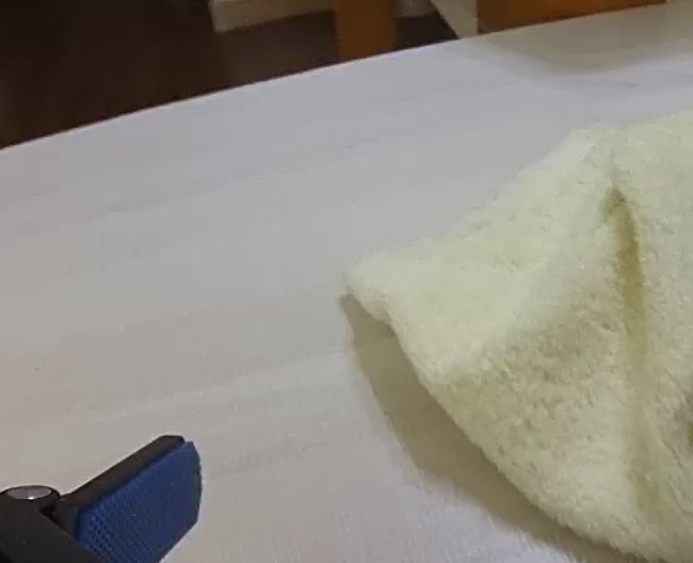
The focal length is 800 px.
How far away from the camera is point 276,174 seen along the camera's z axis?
1.013 feet

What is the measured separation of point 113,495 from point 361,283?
13.4 cm

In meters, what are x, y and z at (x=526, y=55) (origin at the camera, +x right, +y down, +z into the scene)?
(0.083, -0.106, 0.355)

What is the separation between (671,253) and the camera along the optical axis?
18.9 centimetres

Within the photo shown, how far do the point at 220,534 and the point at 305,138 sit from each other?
0.18m

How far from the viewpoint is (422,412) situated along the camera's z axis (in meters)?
0.22

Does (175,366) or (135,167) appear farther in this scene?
(135,167)

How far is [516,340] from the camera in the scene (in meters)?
0.19

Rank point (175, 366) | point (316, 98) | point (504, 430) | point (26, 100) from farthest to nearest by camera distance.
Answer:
1. point (26, 100)
2. point (316, 98)
3. point (175, 366)
4. point (504, 430)

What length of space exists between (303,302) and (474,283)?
0.202 feet

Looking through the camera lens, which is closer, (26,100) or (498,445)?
(498,445)

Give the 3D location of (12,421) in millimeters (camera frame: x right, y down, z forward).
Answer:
(-106, 44, 232)

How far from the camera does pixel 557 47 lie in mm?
359

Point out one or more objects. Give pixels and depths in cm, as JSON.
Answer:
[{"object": "light wooden table", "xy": [21, 294], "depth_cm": 27.7}]

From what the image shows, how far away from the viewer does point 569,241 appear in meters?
0.21

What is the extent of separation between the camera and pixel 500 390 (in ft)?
0.61

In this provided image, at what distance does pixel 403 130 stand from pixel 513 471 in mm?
174

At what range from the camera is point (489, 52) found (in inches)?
14.24
